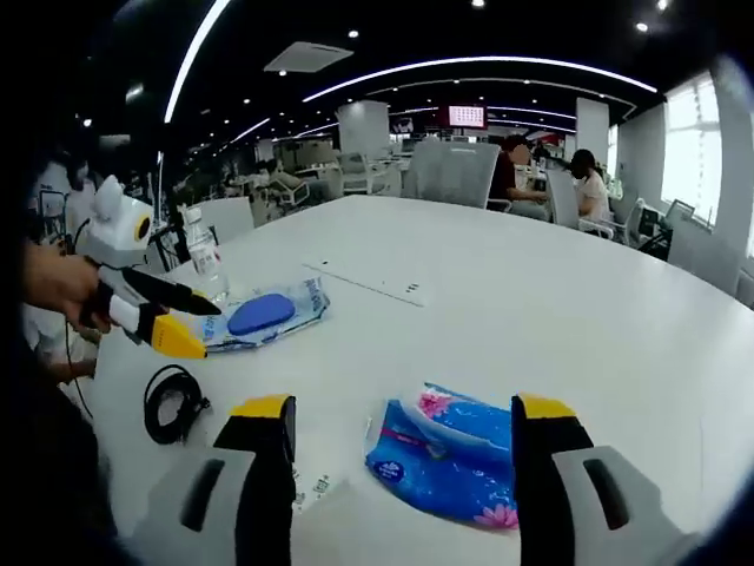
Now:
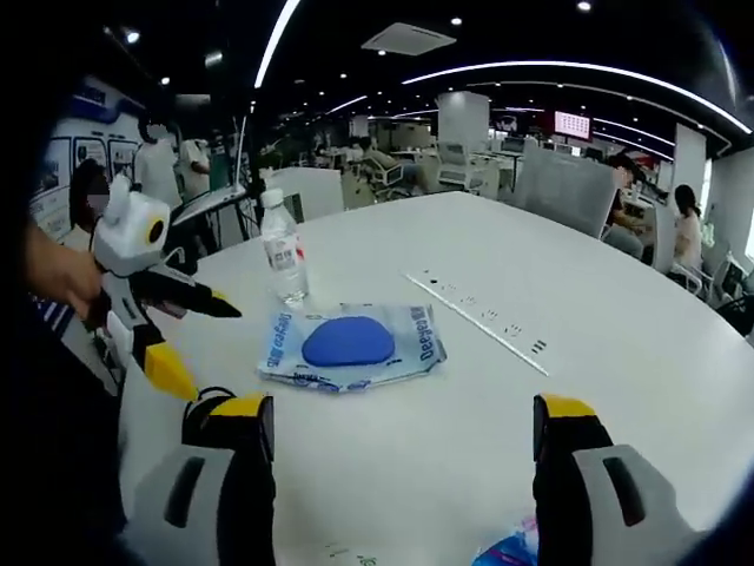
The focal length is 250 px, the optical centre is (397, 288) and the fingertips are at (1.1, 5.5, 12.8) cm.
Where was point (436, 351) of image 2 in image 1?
[322, 301]
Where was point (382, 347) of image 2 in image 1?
[285, 310]
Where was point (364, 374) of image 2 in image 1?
[273, 330]
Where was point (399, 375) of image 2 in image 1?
[299, 324]
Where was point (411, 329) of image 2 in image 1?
[306, 294]
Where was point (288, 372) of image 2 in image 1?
[218, 341]
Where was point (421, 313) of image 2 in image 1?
[312, 281]
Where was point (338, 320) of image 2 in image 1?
[252, 300]
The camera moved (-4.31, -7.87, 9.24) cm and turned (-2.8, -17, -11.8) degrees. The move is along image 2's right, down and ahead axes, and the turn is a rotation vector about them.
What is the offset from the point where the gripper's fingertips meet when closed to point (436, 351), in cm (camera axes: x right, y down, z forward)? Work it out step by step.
Match in image 1: (322, 301)
Lens distortion: small
With the camera's turn undone = (322, 301) rotated by (2.8, 17, 11.8) degrees = (398, 281)
Disparity in y = 281 - 351 = -70 px
Pixels from centre = 281 - 288 = -7 px
Depth = (focal length × move down - pixels from centre × move ahead) / disparity = (250 × (-7.87) - (-7) × 9.24) / (-70) = (-1967.5 - (-64.68)) / (-70) = -1902.82 / (-70) = 27.2 cm
Right of the camera ≈ 4.4 cm
Down from the camera ≈ 7.1 cm
Offset = (right, down, depth) - fingertips = (4.4, 7.1, 27.2) - (1.1, 5.5, 12.8) = (3.3, 1.6, 14.4) cm
Would closing now pinch that exact spot? no
